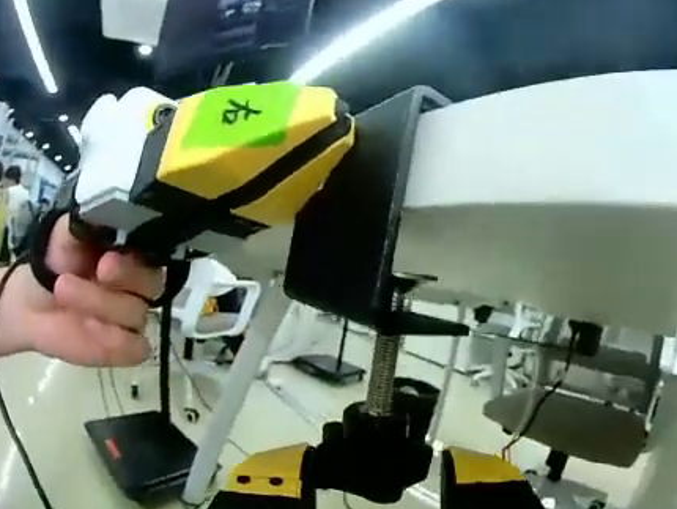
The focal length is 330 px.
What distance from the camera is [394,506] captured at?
0.824 meters

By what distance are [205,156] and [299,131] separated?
0.075 feet

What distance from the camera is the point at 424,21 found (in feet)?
7.454

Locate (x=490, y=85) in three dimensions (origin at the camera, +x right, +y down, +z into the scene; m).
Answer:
(1.459, -1.760, 2.813)

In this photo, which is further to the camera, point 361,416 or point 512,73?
point 512,73

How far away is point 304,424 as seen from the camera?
1.371 meters

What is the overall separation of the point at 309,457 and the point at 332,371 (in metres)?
2.081

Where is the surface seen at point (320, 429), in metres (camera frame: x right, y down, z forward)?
(-0.100, 0.778, 1.349)

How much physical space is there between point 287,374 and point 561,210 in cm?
215.5

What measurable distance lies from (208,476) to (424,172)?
3.085 ft

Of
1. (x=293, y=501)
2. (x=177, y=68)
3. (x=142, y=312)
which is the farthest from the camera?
(x=177, y=68)

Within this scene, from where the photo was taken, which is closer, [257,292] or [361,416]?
[361,416]

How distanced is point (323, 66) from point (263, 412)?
2840mm

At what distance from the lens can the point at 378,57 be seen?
293.3cm

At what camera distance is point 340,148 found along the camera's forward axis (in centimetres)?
7.9

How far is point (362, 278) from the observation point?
0.228 feet

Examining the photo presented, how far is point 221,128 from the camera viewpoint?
2.85 inches

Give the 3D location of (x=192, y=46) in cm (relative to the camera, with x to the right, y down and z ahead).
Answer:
(-48.2, -66.5, 83.5)

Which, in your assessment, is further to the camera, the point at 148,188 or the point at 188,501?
the point at 188,501

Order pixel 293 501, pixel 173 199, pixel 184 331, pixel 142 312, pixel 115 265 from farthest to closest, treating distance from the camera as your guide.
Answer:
pixel 184 331 → pixel 142 312 → pixel 115 265 → pixel 173 199 → pixel 293 501

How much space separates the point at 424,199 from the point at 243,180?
0.150 ft

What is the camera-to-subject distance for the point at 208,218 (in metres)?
0.102

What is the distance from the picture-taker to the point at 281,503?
0.212ft
